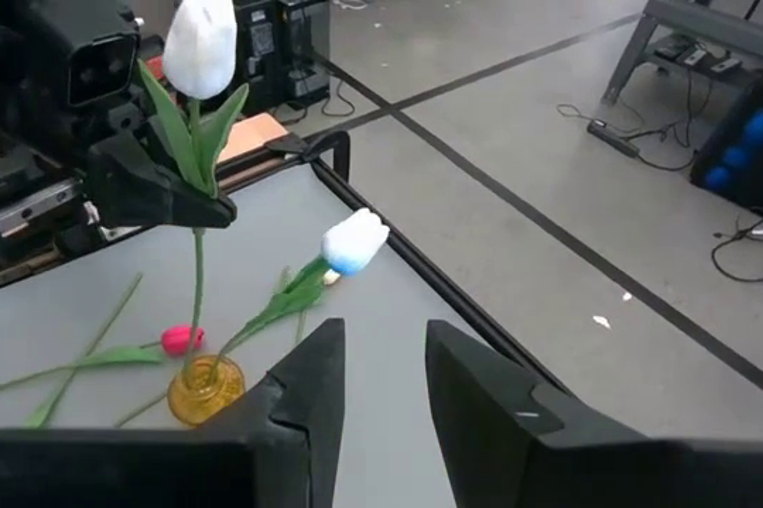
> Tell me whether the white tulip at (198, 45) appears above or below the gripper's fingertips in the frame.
above
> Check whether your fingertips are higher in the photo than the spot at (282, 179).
no
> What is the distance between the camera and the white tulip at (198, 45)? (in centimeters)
19.7
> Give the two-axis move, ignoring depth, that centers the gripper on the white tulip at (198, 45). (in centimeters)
left: 7.5, up: 7.2
